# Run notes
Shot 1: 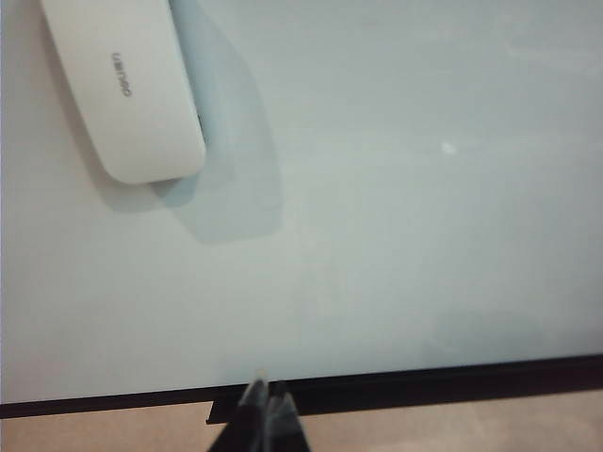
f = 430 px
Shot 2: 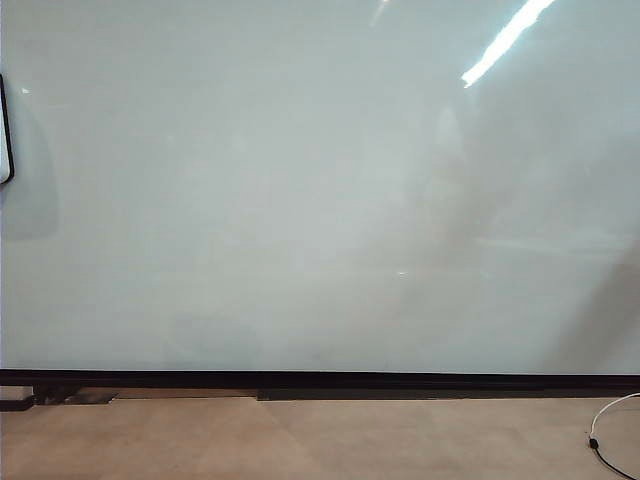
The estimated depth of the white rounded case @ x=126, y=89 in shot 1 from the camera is 0.226 m.
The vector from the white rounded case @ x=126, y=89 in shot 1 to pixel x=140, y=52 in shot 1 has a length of 0.022 m.
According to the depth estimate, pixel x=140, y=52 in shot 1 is 0.216 m from the camera.
